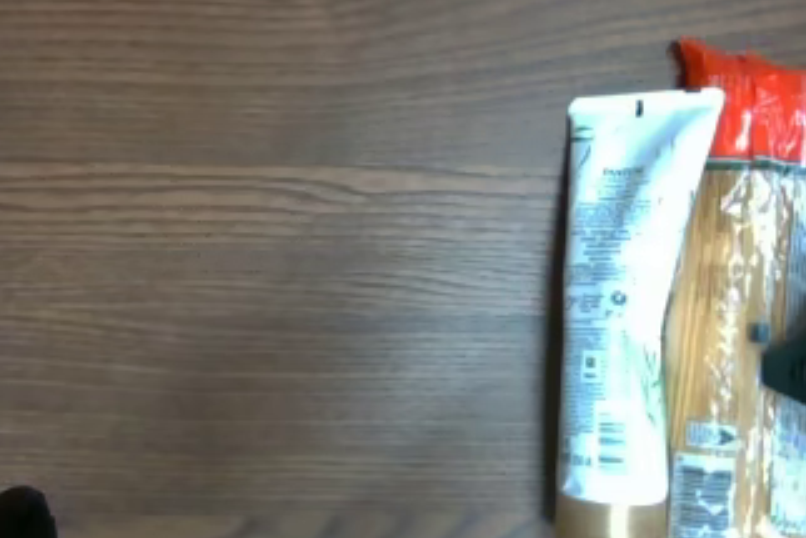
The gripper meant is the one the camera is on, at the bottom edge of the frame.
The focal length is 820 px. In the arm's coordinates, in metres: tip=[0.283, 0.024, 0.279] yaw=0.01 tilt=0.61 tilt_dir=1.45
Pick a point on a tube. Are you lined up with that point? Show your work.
Tube: at (642, 133)
Where the gripper would land if lowered vertically: (411, 413)
Error right in the picture ≈ 0.102 m
Error up in the picture ≈ 0.128 m
Picture right, in the arm's axes = (cos(yaw), sin(yaw)) = (cos(0.01), sin(0.01)) = (1.000, 0.010)
Picture up, in the arm's axes = (-sin(yaw), cos(yaw)) = (-0.010, 1.000)
Move = error right × picture right + error up × picture up = 0.102 × (1.000, 0.010) + 0.128 × (-0.010, 1.000) = (0.101, 0.129) m
Target = tip + move = (0.283, 0.024) + (0.101, 0.129) = (0.384, 0.153) m
Distance to move = √(0.101² + 0.129²) = 0.164 m
Lined up (within 0.02 m)? 0.164 ≥ 0.02, so no
